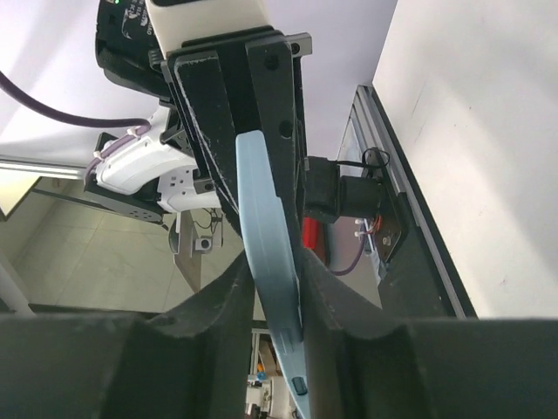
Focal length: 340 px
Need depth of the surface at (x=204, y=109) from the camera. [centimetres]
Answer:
Maybe 17 centimetres.
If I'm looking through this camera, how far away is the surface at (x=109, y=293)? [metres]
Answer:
Roughly 2.75 metres from the viewpoint.
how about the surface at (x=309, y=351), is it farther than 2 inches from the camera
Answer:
yes
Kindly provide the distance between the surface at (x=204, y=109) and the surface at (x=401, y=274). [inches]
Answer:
About 14 inches, straight-line.
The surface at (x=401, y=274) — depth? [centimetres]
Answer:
Approximately 43 centimetres.
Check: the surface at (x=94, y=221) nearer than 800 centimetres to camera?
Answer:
yes
